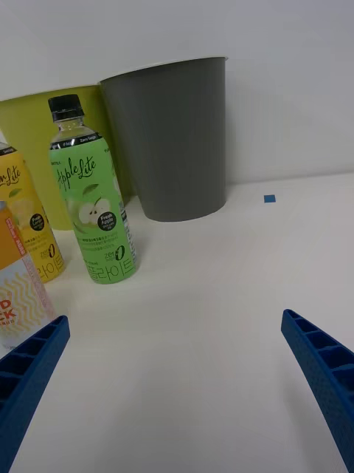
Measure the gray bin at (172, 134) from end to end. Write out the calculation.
Physical size ~ 22.3 cm
Opposite edges: (162, 65), (189, 219)
Size in pixels = sqrt((189 - 162)**2 + (219 - 65)**2) = 156 px
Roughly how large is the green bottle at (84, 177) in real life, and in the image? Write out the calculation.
Physical size ~ 20.3 cm
Opposite edges: (64, 96), (112, 282)
Size in pixels = sqrt((112 - 64)**2 + (282 - 96)**2) = 192 px
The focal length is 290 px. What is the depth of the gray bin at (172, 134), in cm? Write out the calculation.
Depth = focal length * physical size / size in pixels = 290 * 22.3 / 156 = 41.5 cm
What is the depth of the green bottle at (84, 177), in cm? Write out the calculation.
Depth = focal length * physical size / size in pixels = 290 * 20.3 / 192 = 30.7 cm
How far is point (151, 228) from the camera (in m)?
0.474
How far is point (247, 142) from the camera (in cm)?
57.3
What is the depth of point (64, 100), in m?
0.276
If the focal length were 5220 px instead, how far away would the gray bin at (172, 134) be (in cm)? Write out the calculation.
Depth = focal length * physical size / size in pixels = 5220 * 22.3 / 156 = 746.2 cm
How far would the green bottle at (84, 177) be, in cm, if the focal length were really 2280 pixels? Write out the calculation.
Depth = focal length * physical size / size in pixels = 2280 * 20.3 / 192 = 241.1 cm
